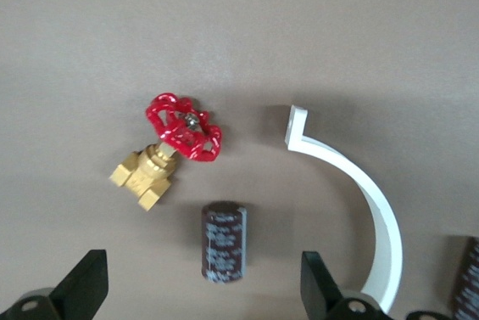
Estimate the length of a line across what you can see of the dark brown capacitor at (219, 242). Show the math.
Actual span ≈ 2.8 cm
Endpoints: (202, 242), (246, 242)
Apparent span = 246 - 202 = 44 px
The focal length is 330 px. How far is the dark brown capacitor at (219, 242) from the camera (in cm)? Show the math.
Depth = focal length * actual span / apparent span = 330 * 2.8 / 44 = 21.0 cm
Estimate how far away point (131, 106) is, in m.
0.226
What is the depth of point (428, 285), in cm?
23.2
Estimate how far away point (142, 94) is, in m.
0.225
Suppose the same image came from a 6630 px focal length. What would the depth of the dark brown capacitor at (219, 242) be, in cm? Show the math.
Depth = focal length * actual span / apparent span = 6630 * 2.8 / 44 = 421.9 cm
